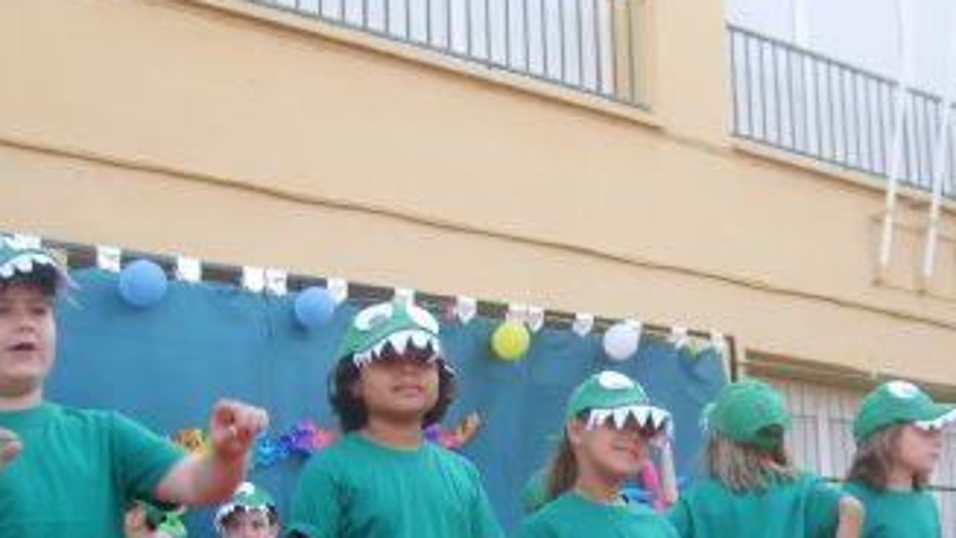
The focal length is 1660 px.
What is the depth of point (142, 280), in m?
7.332
